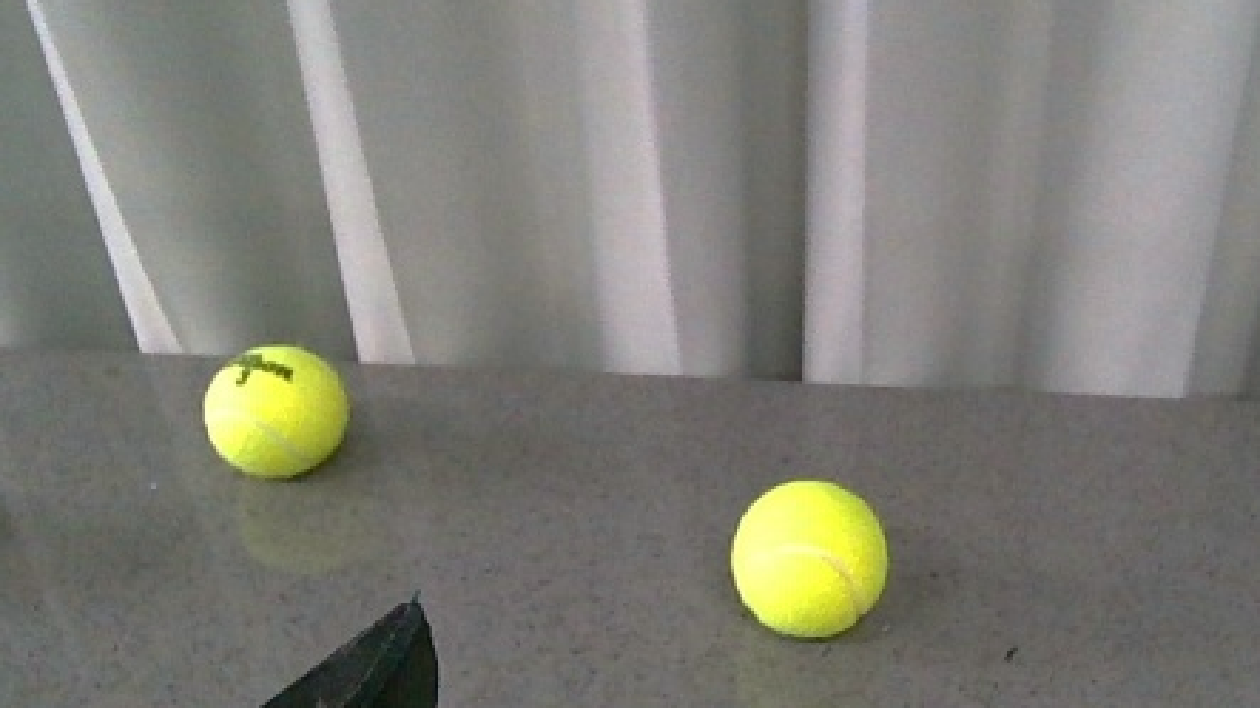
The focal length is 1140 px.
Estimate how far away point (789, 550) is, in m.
0.467
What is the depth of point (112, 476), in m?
0.599
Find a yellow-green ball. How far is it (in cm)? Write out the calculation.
Pixel: (274, 405)
Opposite edges: (277, 348), (277, 476)
Size in pixels = 476 − 348 = 128 px
True size ≈ 6.5 cm
Depth = focal length × true size / size in pixels = 1140 × 6.5 / 128 = 57.9 cm
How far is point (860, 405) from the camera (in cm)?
67.0
